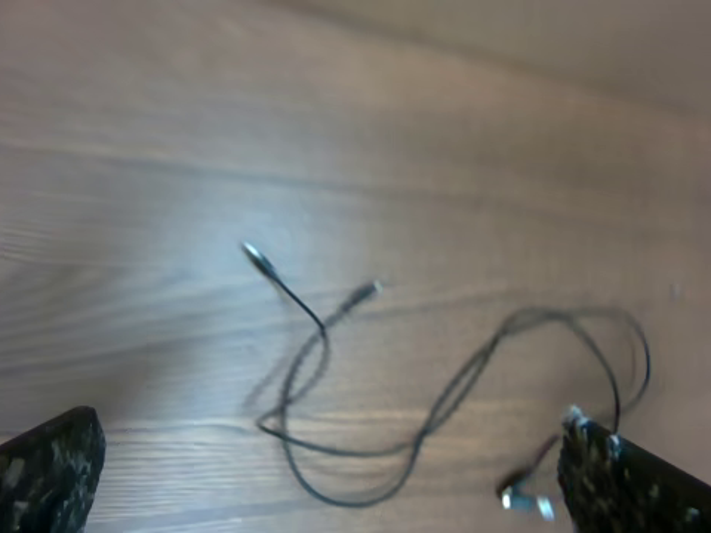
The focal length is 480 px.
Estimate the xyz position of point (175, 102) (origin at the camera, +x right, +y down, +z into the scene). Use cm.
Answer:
(-16.0, -14.5, 42.0)

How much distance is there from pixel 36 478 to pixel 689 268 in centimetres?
79.5

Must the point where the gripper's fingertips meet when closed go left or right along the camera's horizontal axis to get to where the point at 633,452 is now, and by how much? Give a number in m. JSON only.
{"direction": "right", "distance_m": 0.049}

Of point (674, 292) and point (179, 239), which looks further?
point (674, 292)

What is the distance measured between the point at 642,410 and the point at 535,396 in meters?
0.174

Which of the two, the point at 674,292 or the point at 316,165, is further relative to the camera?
the point at 674,292

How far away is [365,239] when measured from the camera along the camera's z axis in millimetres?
481

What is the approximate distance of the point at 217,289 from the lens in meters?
0.417

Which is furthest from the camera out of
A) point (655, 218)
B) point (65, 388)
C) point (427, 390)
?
point (655, 218)

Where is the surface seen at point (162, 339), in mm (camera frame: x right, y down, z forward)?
(-162, 61, 395)

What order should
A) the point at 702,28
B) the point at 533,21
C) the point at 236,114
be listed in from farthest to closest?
the point at 702,28, the point at 533,21, the point at 236,114

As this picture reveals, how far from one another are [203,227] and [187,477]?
8.31 inches

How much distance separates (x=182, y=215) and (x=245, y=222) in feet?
0.178

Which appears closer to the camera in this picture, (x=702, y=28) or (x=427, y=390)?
(x=427, y=390)

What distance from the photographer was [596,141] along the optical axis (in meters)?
0.631

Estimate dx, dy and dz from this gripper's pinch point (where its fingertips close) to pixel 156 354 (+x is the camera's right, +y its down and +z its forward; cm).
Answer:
(-16.1, 3.9, 29.7)

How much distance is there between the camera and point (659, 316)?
645 millimetres

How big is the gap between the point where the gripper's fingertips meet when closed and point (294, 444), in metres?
0.362

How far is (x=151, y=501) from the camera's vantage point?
0.379m

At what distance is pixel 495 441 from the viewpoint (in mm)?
519

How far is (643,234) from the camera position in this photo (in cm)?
64.9

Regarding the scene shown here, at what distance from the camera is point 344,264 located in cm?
46.9

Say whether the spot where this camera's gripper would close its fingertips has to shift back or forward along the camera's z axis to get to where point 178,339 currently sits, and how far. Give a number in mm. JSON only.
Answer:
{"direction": "forward", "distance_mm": 305}

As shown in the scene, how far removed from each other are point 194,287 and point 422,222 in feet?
0.790

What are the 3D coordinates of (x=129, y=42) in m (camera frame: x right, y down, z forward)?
(-0.197, -0.195, 0.409)

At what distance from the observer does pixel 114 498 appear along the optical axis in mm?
369

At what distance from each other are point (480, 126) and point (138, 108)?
0.363m
